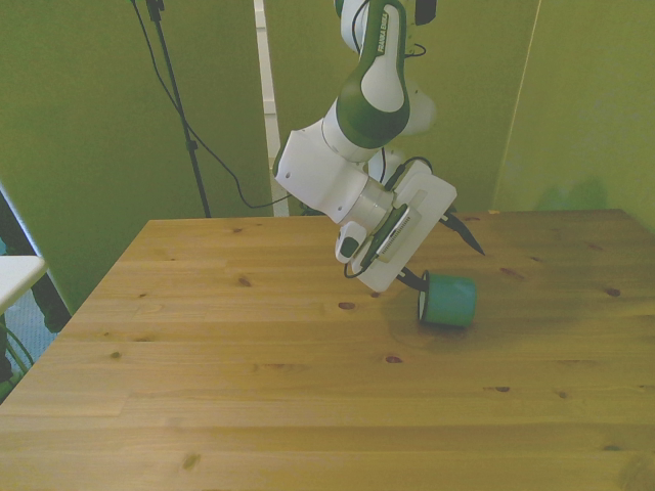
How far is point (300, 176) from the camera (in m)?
0.555
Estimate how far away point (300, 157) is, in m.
0.551
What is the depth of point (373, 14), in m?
0.570
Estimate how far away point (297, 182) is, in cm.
56.1
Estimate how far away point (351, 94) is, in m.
0.510
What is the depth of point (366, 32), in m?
0.562
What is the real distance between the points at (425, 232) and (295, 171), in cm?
21.6
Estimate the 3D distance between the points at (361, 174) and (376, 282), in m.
0.170
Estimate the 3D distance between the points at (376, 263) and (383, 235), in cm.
4.5
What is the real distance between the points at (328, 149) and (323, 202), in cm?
7.5
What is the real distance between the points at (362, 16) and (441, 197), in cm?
29.3
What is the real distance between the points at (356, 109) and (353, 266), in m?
0.230
